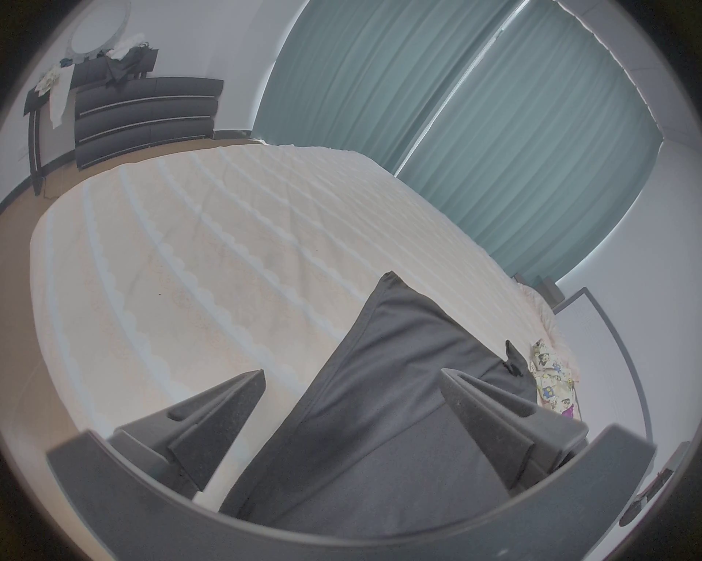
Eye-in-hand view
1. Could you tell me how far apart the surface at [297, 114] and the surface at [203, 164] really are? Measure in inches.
64.1 inches
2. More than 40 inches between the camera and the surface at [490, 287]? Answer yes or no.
no
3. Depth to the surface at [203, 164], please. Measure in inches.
11.6 inches
